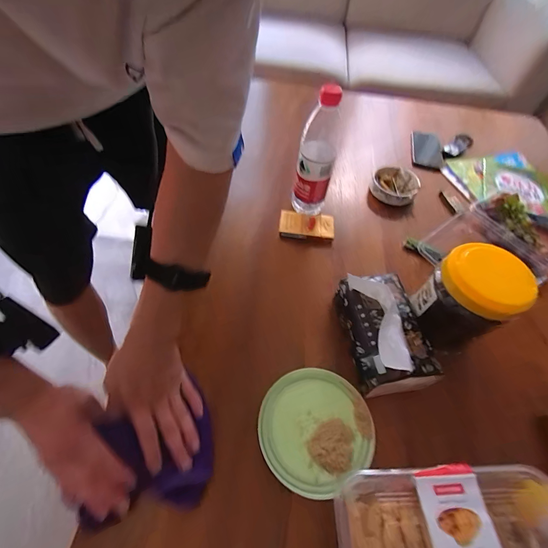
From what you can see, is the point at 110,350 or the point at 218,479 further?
the point at 110,350

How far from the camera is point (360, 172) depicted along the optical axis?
68.0 cm

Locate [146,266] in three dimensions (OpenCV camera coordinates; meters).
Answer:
(-0.139, -0.008, 0.334)

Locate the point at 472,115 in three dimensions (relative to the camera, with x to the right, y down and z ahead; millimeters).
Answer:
(531, -423, 819)

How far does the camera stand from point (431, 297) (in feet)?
1.277

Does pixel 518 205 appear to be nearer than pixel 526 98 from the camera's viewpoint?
Yes

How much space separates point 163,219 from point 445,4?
1.704 meters

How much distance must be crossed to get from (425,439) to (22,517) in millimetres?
924

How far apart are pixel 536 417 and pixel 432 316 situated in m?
0.175

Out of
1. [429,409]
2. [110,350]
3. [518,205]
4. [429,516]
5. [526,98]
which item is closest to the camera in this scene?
[429,516]

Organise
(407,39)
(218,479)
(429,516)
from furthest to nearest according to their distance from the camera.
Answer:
(407,39)
(218,479)
(429,516)

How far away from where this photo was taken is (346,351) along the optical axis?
0.436 meters

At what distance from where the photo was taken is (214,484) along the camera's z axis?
13.78 inches

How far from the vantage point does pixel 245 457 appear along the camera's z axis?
0.361m

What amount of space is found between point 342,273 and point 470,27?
1.401m

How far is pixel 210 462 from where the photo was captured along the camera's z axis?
13.80 inches

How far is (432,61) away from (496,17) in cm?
23.7

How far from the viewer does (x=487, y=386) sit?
16.52 inches

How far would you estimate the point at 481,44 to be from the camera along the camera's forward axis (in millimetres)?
1210

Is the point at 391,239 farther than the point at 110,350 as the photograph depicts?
No

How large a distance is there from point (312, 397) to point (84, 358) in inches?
29.55

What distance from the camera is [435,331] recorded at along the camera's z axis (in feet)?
1.363

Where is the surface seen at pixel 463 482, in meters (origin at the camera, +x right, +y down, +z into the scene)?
(0.177, 0.194, 0.285)
